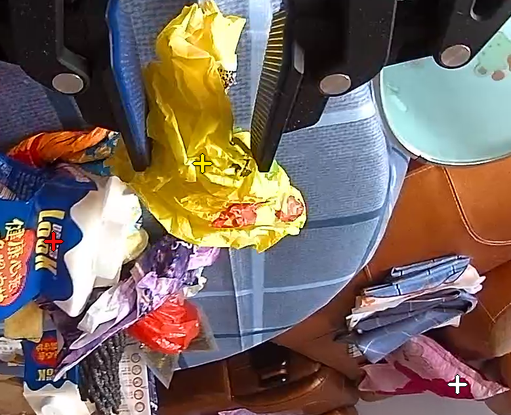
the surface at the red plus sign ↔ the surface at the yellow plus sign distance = 106 millimetres
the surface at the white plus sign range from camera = 1280 millimetres
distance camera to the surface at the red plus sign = 175 millimetres
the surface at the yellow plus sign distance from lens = 113 millimetres
